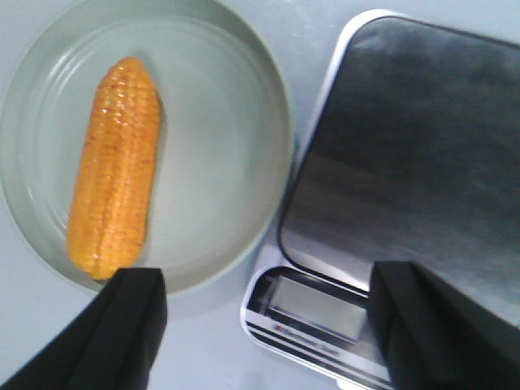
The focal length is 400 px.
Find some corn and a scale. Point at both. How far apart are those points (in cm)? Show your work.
Corn: pixel (109, 209), depth ≈ 23.2 cm
Scale: pixel (409, 176), depth ≈ 20.9 cm
Offset in the image plane ≈ 16.5 cm
Depth offset = 23.2 − 20.9 = 2.3 cm
Total distance = √(offset in the image plane² + depth offset²) = √(16.5² + 2.3²) = 16.7 cm
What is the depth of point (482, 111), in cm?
20.2
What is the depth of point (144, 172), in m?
0.245
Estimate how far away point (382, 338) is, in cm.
10.2
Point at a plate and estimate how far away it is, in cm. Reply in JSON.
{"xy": [224, 156], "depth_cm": 25.7}
